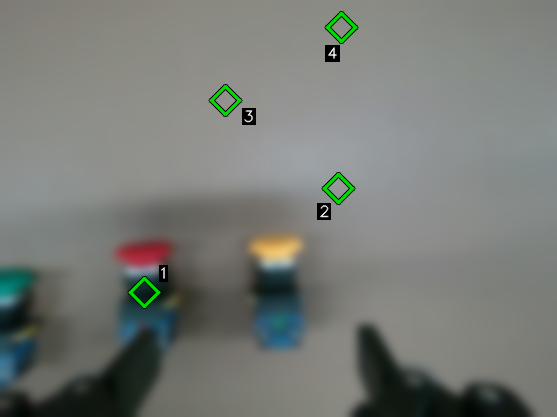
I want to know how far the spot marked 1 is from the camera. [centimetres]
24.8 centimeters

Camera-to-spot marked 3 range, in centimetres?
25.9 centimeters

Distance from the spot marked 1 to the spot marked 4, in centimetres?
25.0 centimeters

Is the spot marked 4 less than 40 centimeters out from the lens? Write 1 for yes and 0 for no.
1

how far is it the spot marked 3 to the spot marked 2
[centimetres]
11.1 centimeters

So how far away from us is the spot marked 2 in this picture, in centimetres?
26.9 centimeters

